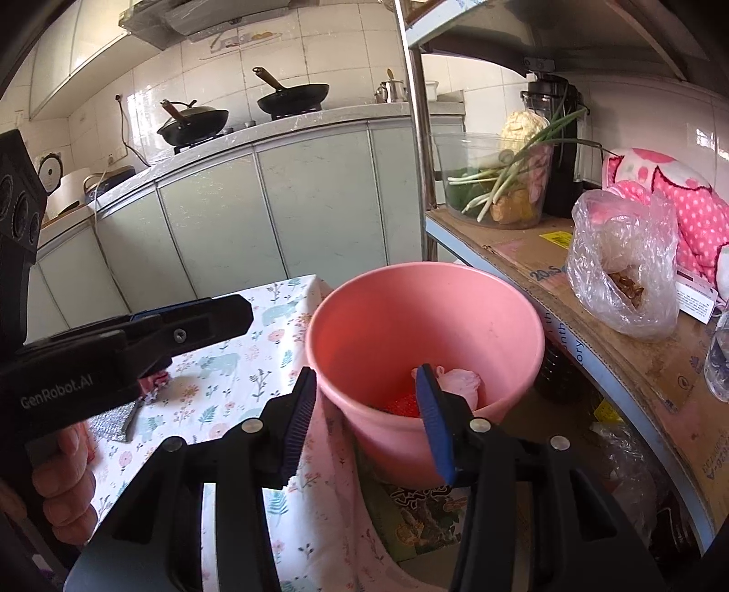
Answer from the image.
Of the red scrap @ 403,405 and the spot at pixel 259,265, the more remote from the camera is the spot at pixel 259,265.
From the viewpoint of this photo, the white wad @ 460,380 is 35.6 cm away.
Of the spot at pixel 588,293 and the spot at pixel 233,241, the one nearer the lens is the spot at pixel 588,293.
